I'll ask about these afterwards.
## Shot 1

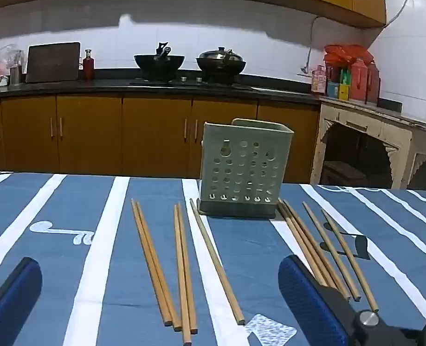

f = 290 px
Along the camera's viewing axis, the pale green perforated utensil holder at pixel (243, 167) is 42.4 cm out.
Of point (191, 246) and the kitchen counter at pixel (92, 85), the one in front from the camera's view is point (191, 246).
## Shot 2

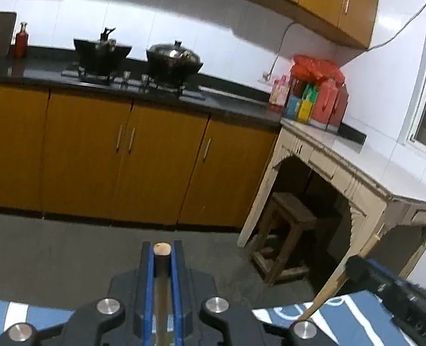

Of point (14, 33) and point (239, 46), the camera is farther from point (239, 46).
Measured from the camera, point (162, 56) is 138.8 cm away.
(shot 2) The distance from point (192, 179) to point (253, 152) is 36.3 cm.
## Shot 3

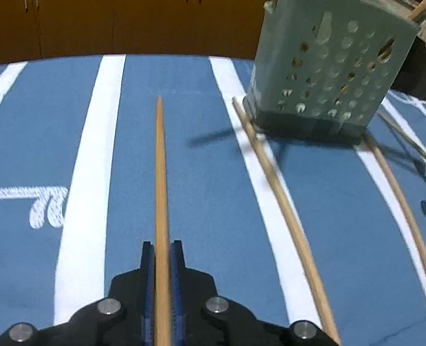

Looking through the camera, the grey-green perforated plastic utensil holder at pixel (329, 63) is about 20.6 cm away.
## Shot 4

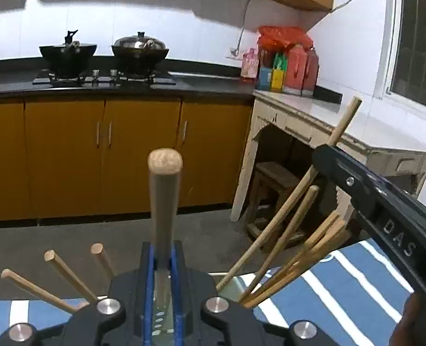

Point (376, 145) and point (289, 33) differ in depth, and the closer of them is point (376, 145).
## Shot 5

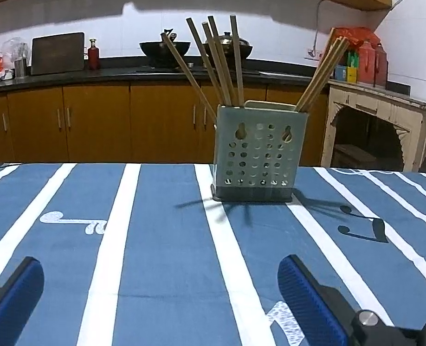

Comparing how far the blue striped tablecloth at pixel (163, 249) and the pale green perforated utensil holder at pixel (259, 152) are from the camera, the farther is the pale green perforated utensil holder.
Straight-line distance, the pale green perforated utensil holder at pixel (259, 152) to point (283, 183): 6.9 cm.
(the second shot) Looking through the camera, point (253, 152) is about 155.9 cm away.
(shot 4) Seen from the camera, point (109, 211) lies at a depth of 150.3 cm.
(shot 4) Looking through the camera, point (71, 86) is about 114.5 cm away.
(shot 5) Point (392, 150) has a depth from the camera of 147.7 cm.
